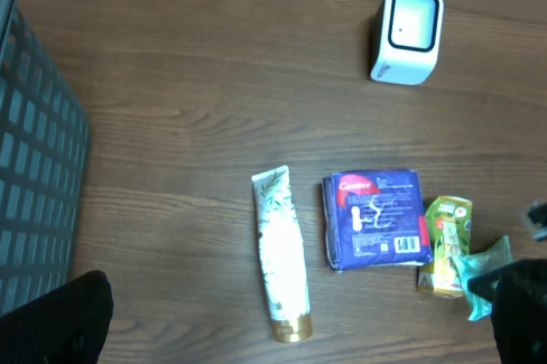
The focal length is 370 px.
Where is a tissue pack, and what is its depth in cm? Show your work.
Position in the image: (376, 236)
Edge pixels: (373, 170), (380, 265)
Size in the image = sqrt((380 - 373)^2 + (265 - 170)^2) = 95 px
Physical size ≈ 12.1 cm
Depth = focal length * physical size / size in the image = 370 * 12.1 / 95 = 47.1 cm
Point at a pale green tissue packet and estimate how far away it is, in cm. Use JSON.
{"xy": [475, 264], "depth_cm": 48.4}
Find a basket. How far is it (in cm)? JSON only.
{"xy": [11, 122], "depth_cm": 28.0}
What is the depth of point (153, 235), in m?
0.471
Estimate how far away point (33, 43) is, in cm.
30.7
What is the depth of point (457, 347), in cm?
49.6
